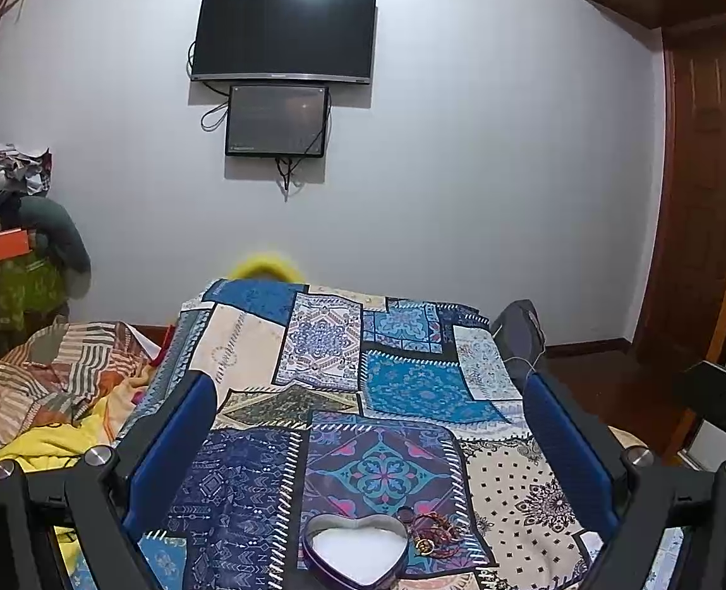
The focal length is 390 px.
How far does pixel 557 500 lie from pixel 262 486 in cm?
35.1

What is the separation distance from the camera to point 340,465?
441 mm

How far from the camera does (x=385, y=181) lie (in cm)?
157.3

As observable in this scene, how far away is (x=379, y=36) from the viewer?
4.506 ft

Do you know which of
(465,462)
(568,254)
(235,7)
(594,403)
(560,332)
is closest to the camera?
(465,462)

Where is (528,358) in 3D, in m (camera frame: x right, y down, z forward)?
(0.716, 0.285, 1.569)

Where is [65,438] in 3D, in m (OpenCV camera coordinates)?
(-0.460, 0.233, 0.441)

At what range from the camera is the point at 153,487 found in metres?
0.07

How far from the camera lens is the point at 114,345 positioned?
951 millimetres

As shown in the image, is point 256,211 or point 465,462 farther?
point 256,211

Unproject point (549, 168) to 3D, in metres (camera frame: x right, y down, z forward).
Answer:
(0.898, -0.595, 1.645)

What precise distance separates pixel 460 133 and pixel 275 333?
48.10 inches

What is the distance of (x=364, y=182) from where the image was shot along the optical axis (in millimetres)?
1565

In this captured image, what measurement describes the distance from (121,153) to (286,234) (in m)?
0.84

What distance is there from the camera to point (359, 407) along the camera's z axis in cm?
60.5

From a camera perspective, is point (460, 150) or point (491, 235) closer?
point (460, 150)

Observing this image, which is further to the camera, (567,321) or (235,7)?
(567,321)

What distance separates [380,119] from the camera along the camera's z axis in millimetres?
1489

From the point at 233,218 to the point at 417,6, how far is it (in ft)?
4.05

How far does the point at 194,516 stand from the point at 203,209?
1387mm

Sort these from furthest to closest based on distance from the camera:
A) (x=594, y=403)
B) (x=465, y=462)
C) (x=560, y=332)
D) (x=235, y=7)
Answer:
(x=560, y=332), (x=594, y=403), (x=235, y=7), (x=465, y=462)

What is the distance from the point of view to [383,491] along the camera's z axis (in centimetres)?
41.3

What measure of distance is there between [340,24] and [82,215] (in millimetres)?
1409
